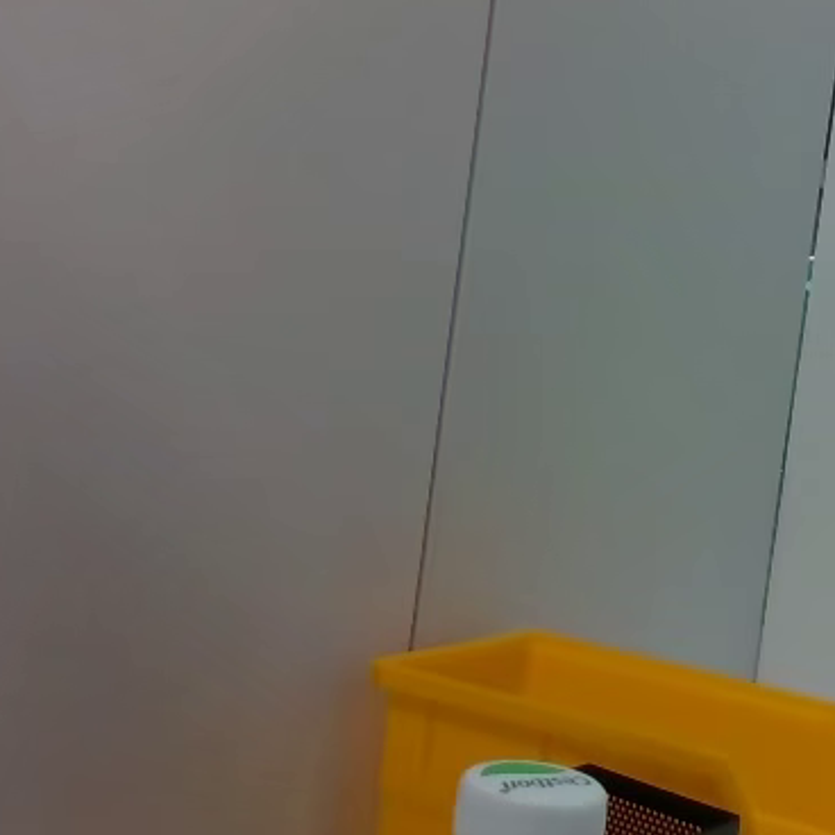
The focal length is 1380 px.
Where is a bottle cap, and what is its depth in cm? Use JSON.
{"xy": [532, 815], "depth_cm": 27.7}
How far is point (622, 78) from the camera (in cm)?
77.5
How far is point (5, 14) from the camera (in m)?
0.47
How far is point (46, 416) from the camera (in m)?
0.50
